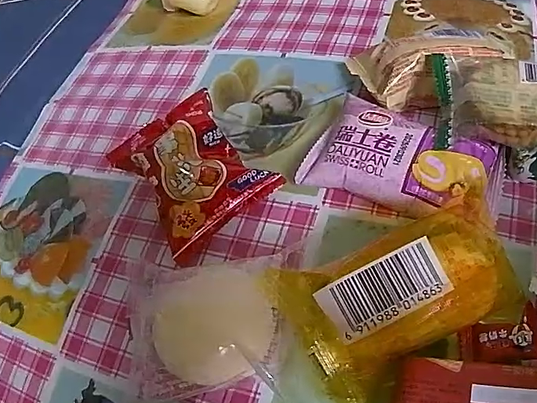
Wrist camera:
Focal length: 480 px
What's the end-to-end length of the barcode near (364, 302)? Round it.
5 centimeters

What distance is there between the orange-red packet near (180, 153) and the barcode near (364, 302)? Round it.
13 centimeters

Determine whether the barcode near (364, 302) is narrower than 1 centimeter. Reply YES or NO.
NO

